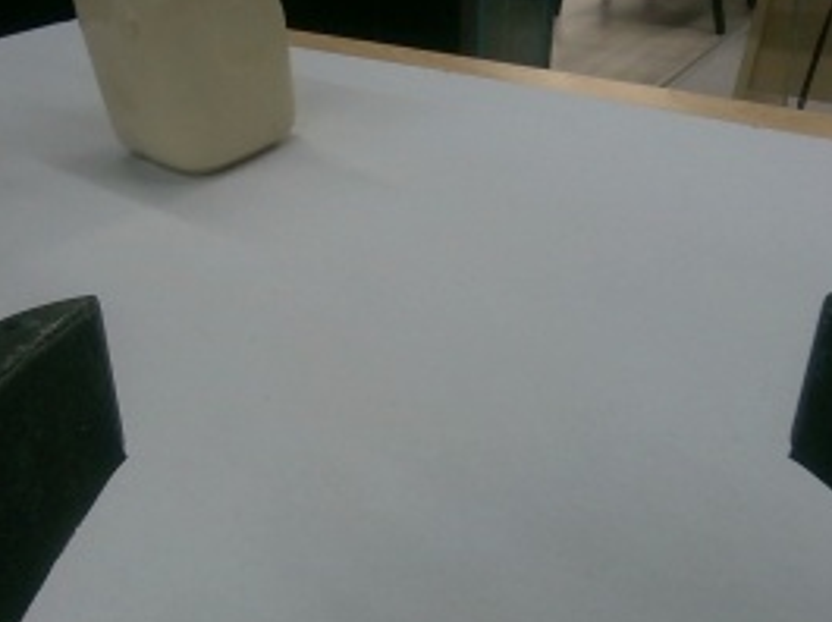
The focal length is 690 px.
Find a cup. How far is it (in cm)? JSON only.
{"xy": [183, 54], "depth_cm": 31.1}
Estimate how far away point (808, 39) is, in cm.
132.3
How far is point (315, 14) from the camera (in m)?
1.400
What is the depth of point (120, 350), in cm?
24.1
